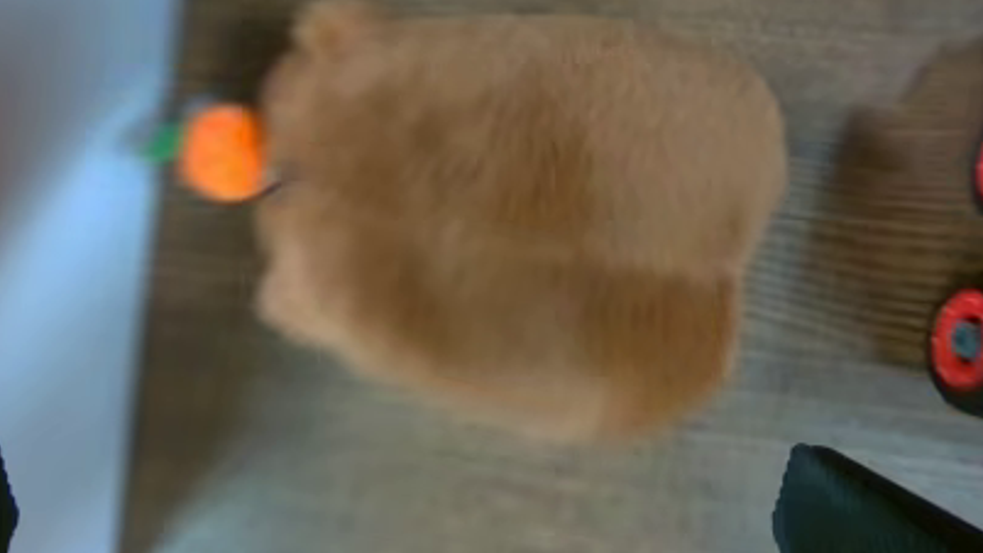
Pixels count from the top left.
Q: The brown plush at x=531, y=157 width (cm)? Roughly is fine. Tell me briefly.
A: That'd be about 9 cm.
